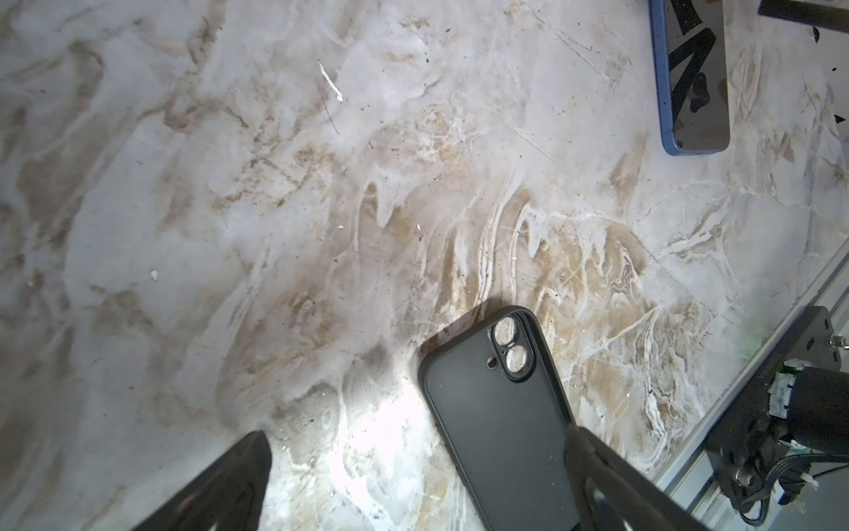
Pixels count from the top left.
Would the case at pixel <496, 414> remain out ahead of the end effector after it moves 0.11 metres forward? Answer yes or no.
No.
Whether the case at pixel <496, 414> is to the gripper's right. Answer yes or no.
Yes.
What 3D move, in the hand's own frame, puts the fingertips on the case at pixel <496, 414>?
Right: 0.047 metres, down: 0.056 metres, forward: 0.060 metres.
